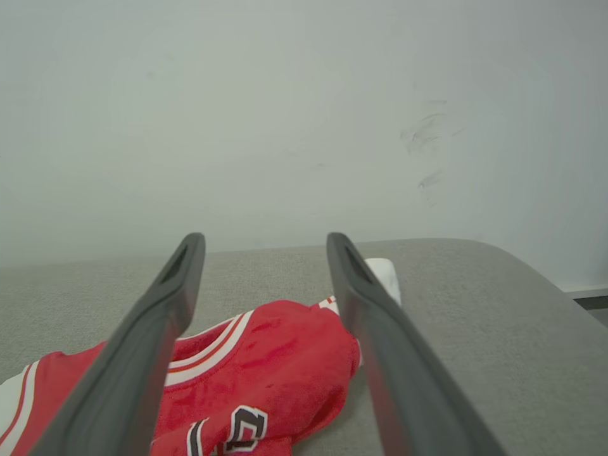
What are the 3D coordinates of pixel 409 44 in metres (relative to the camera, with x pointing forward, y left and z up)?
(0.525, -0.172, 0.303)

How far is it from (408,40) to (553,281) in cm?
63.6

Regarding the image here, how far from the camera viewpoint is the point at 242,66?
0.514 meters

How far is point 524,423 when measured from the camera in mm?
225

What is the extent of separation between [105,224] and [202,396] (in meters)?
0.541

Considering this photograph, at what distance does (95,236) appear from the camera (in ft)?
2.053

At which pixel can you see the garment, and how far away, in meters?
(272, 354), 0.242 meters

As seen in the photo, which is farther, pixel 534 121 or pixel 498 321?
pixel 534 121

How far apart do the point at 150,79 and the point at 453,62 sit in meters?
0.519

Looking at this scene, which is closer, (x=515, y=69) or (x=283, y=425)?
(x=283, y=425)

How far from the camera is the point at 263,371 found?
0.234m

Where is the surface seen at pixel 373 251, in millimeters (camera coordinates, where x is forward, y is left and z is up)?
(445, -94, -33)

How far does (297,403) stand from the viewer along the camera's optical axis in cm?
19.4

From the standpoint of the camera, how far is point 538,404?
0.238 m

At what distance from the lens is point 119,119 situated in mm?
529

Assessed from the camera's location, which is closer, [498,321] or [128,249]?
[498,321]

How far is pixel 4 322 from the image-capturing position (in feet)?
1.022

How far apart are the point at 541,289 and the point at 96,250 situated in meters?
0.777
